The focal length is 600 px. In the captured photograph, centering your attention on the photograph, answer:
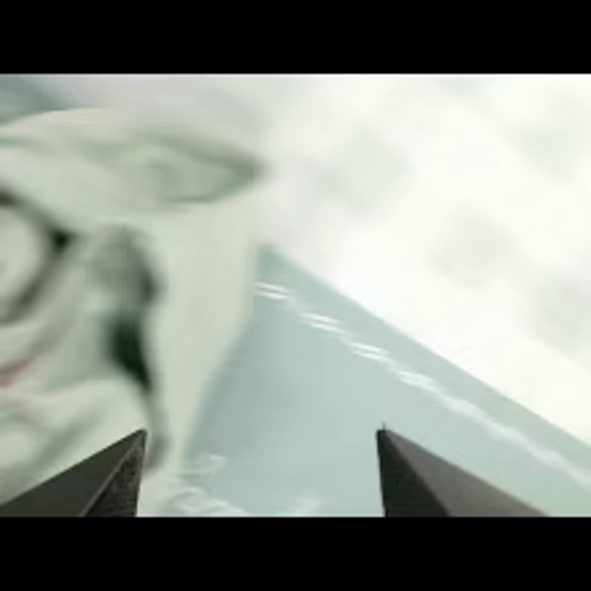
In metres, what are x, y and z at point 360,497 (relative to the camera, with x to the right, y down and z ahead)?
(0.063, 0.102, 0.367)

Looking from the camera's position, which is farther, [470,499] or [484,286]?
[484,286]

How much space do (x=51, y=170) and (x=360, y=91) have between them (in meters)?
0.17

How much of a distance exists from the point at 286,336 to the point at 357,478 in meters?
0.10

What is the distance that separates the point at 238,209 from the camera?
1.080ft

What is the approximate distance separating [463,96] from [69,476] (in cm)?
29.5

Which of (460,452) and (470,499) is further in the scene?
(460,452)

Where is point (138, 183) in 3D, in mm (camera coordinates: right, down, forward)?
(-62, -77, 318)

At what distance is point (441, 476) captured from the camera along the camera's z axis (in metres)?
0.15

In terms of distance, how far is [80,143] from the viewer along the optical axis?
31.0cm

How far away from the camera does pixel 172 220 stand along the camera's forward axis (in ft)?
1.06

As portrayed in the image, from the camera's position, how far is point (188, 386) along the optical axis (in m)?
0.34

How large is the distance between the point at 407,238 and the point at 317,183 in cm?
6.1

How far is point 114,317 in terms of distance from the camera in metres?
0.33

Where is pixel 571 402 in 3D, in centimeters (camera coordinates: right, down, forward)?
(19.7, 4.5, 38.0)

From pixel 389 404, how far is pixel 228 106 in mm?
193

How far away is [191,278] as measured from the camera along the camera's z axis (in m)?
0.33

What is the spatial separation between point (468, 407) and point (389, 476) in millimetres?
208

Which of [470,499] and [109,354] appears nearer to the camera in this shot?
[470,499]

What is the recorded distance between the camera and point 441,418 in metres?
0.37

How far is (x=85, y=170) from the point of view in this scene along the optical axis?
312 mm
